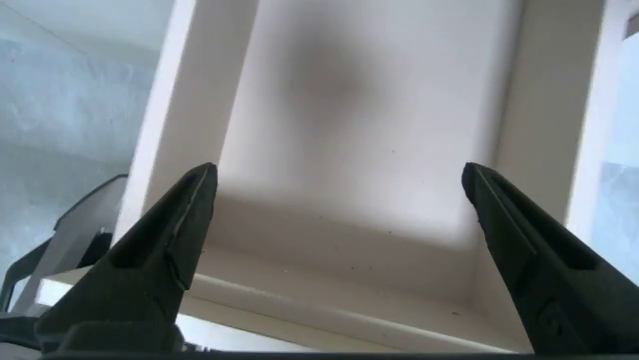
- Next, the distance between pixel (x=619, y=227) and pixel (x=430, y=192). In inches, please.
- Close to 24.2 in.
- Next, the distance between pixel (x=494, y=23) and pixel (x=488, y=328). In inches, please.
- Close to 13.5 in.
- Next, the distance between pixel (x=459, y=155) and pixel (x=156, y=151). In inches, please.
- Close to 13.1 in.
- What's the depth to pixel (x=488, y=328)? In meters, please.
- Its depth is about 0.288 m.
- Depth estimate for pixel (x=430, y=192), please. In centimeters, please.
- Somewhere near 39.1 cm.
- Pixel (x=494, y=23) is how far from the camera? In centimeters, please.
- About 39.3 cm.
